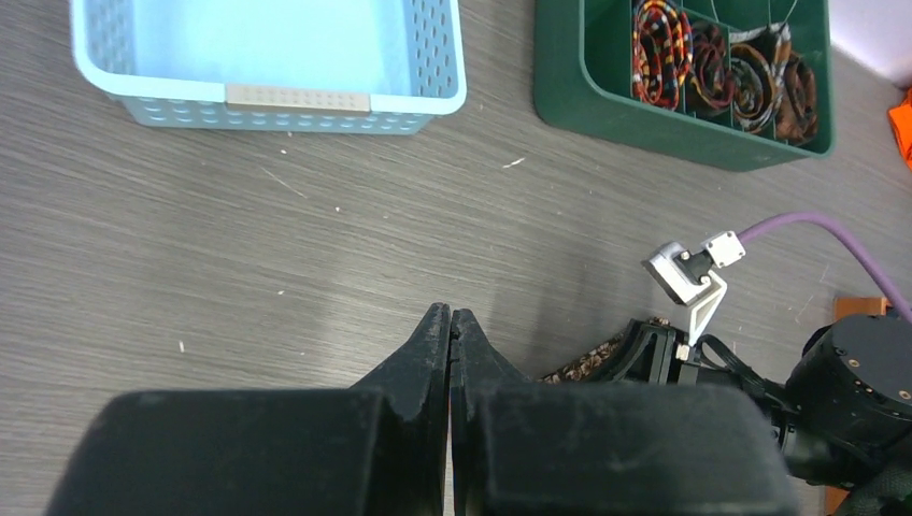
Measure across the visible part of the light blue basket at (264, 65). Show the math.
Actual size ~ 20.6 cm
Opposite edges: (77, 67), (464, 67)
Size in pixels = 464 - 77 = 387 px
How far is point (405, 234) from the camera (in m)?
0.363
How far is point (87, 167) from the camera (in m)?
0.288
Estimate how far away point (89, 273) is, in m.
0.283
